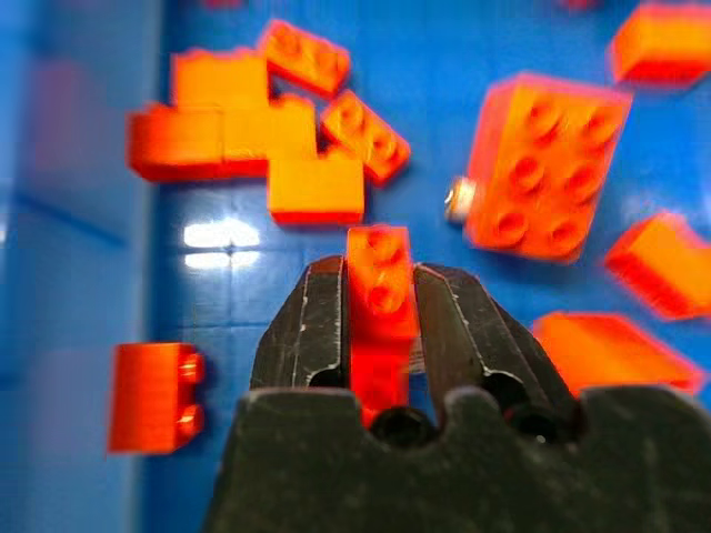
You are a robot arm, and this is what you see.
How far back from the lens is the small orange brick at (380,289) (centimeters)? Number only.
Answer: 11.8
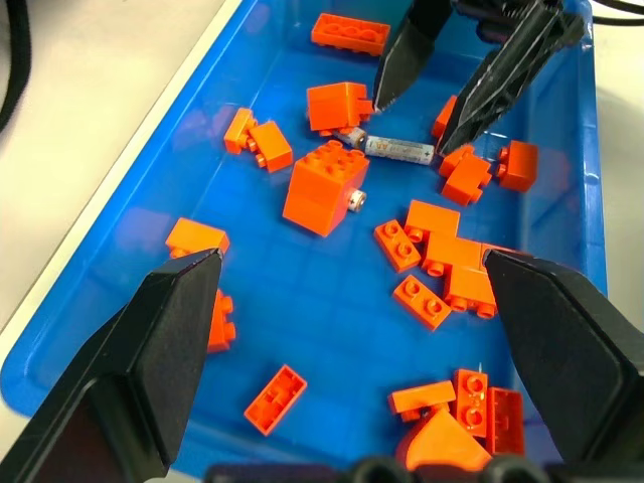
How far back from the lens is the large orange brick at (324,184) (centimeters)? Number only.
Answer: 20.3
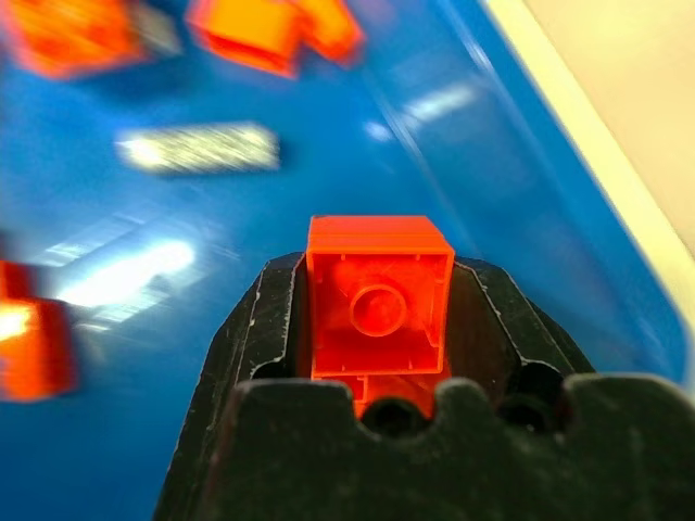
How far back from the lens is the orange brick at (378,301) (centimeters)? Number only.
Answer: 9.8
